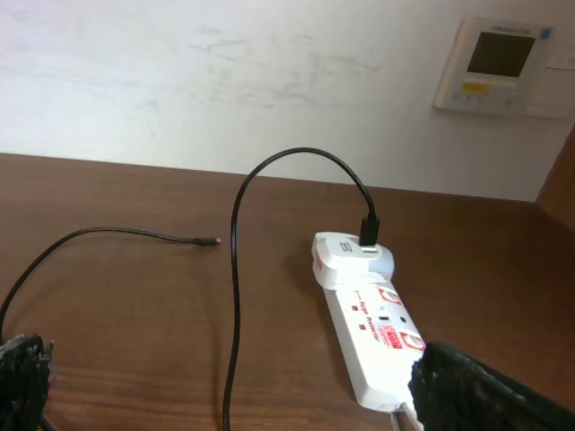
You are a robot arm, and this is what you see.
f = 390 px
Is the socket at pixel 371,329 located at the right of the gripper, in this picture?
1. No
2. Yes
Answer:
2. Yes
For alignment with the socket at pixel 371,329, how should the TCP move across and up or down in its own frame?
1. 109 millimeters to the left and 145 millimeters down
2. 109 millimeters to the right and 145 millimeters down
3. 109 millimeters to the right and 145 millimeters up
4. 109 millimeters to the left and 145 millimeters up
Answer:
2. 109 millimeters to the right and 145 millimeters down
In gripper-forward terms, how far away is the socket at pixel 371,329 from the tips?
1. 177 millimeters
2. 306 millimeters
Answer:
1. 177 millimeters
